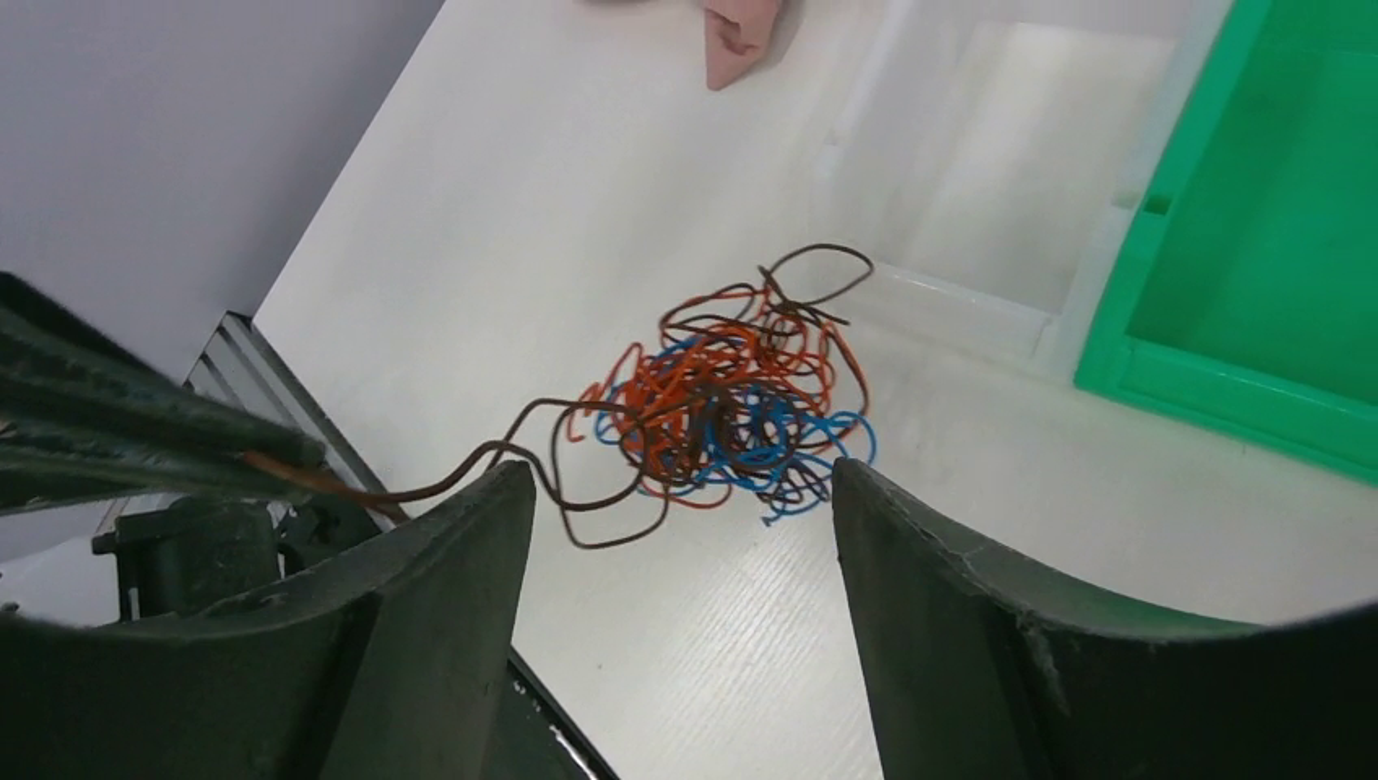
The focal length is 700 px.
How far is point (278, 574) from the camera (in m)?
0.376
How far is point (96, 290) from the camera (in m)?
0.542
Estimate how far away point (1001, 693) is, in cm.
6.8
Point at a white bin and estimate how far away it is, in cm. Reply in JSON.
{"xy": [988, 161], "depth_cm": 33.9}
